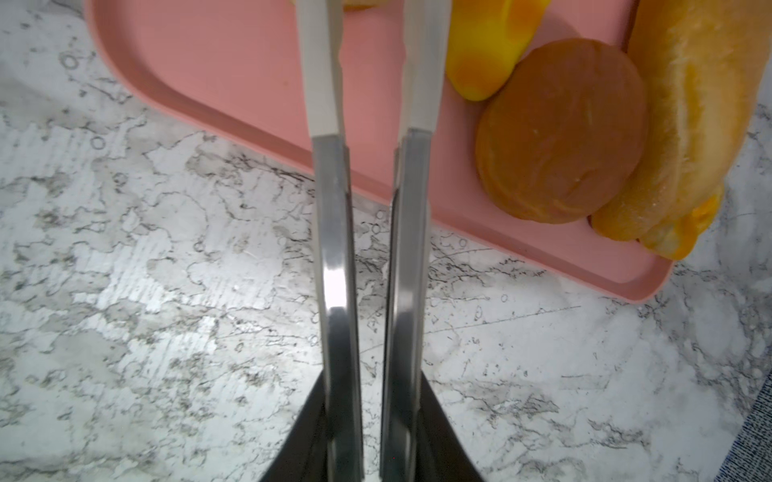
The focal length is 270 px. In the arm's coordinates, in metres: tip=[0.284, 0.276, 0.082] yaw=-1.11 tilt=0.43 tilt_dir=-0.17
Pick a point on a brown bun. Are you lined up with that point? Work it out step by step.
Brown bun: at (559, 129)
Where the gripper would land: (371, 386)
Gap right in the picture: about 0.097 m
Gap up in the picture: about 0.092 m
Picture right, in the arm's axes = (cos(yaw), sin(yaw)) = (cos(-1.11), sin(-1.11)) = (0.445, -0.896)
Picture up, in the arm's axes = (-sin(yaw), cos(yaw)) = (0.896, 0.445)
Move = gap right * picture right + gap up * picture up = 0.097 * (0.445, -0.896) + 0.092 * (0.896, 0.445) = (0.126, -0.046) m
Goal = tip + move = (0.284, 0.276) + (0.126, -0.046) = (0.410, 0.230) m
Distance to move = sqrt(0.126^2 + (-0.046)^2) = 0.134 m
Lined up (within 0.02 m)? 0.134 >= 0.02, so no
